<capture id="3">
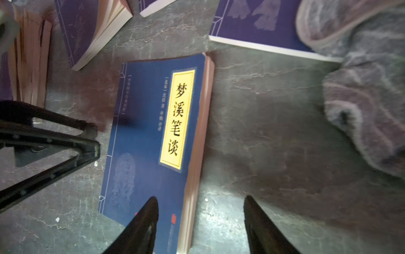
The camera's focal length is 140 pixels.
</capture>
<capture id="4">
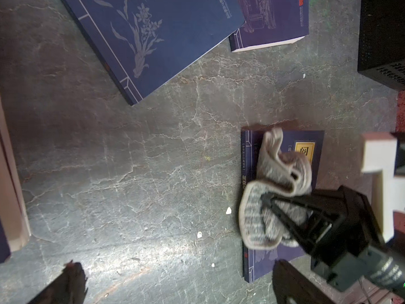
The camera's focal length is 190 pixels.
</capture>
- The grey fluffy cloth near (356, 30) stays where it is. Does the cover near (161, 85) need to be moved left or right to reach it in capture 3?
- Right
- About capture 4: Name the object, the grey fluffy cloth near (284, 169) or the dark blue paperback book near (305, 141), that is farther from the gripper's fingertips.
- The dark blue paperback book
